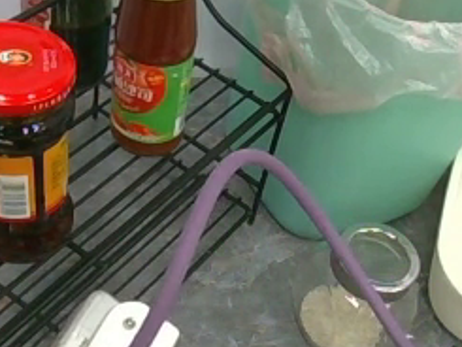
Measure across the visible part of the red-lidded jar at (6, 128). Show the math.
Real span ≈ 14.0 cm
Edge pixels: (6, 21), (6, 261)
Span in the image = 261 - 21 = 240 px
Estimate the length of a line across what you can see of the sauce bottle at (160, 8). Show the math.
Real span ≈ 4.6 cm
Edge pixels: (120, 5), (196, 12)
Span in the image = √((196 - 120)² + (12 - 5)²) = 76 px
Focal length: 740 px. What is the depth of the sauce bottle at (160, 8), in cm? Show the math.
Depth = focal length · real span / span in the image = 740 · 4.6 / 76 = 44.8 cm
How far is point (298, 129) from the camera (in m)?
0.597
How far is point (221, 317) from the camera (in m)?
0.638
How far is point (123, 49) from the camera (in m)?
0.469
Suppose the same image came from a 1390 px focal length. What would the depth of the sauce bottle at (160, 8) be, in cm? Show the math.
Depth = focal length · real span / span in the image = 1390 · 4.6 / 76 = 84.1 cm
